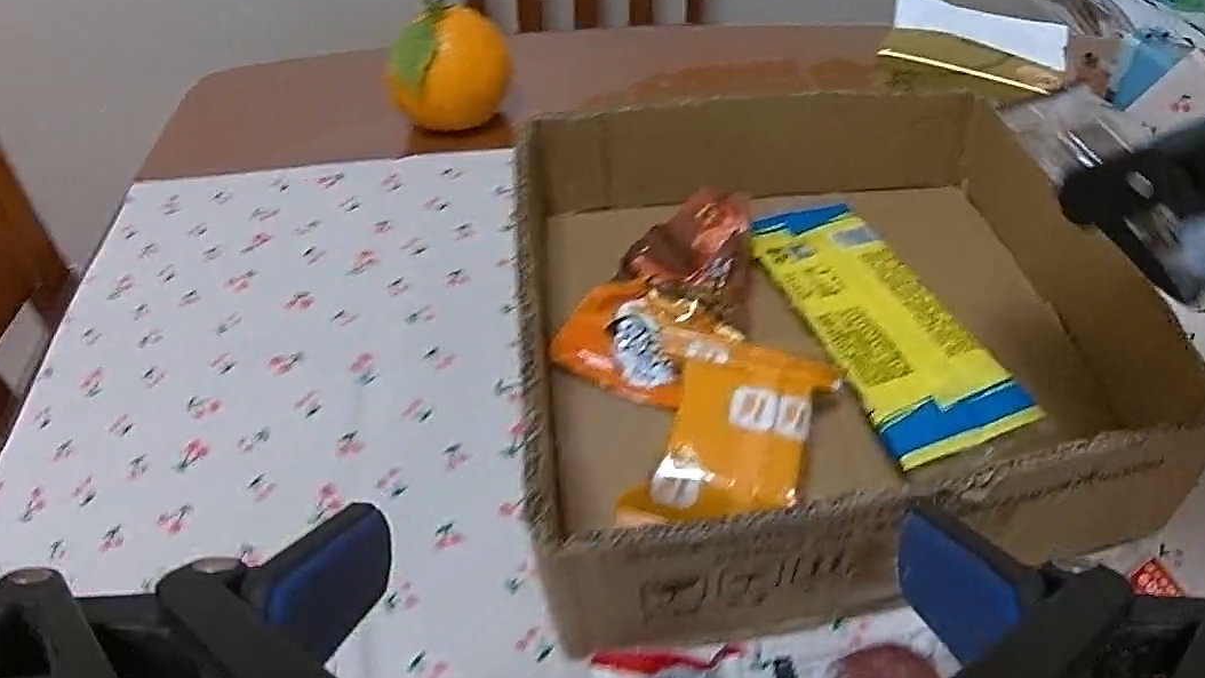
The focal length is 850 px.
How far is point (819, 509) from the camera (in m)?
0.23
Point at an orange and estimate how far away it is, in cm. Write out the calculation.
Pixel: (448, 63)
Edges: (424, 129), (473, 9)
Size in the image = sqrt((473 - 424)**2 + (129 - 9)**2) = 130 px
True size ~ 8.1 cm
Distance from the camera = focal length * true size / size in the image = 850 * 8.1 / 130 = 53.0 cm
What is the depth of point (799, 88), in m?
0.59
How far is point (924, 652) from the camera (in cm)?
27.5
